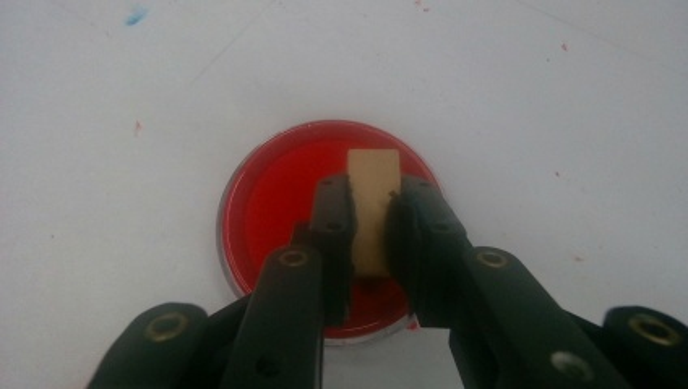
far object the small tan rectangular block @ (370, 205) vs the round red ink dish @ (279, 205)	The round red ink dish
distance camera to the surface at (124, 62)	15.4 centimetres
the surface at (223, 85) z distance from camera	15.2 centimetres
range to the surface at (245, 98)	15.1 centimetres
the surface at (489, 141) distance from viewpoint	15.0 centimetres
